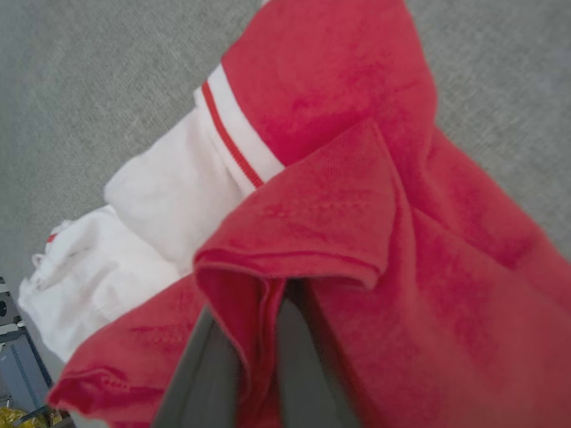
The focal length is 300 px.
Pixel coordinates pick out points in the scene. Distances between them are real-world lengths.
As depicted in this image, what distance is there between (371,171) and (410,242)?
2.1cm

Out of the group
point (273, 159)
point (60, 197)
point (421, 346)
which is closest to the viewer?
point (421, 346)

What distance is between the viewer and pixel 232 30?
112 mm

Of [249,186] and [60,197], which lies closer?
[249,186]

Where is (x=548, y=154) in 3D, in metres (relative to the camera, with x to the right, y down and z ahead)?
(0.071, -0.016, 0.088)

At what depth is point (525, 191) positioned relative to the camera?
0.291 feet

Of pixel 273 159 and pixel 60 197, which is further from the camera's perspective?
pixel 60 197

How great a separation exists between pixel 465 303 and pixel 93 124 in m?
0.16

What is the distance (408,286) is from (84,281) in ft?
0.36

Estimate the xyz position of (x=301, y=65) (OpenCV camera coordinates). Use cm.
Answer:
(0.5, -4.3, 8.7)

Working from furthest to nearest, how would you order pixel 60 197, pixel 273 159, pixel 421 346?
1. pixel 60 197
2. pixel 273 159
3. pixel 421 346

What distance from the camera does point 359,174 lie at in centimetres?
8.2

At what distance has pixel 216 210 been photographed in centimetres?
9.6

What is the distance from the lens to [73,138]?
138 mm

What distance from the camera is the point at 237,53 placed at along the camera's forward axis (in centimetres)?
9.0

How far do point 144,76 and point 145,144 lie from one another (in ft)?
0.10

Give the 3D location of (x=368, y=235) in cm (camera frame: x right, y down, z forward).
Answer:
(2.0, 0.5, 7.5)

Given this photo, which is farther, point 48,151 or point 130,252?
point 48,151

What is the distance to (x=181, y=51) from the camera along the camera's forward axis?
119mm

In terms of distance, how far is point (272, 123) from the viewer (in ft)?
0.30

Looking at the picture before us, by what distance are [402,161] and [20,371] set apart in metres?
0.57

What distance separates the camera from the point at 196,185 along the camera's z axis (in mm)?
95

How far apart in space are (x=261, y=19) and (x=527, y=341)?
11.2 cm
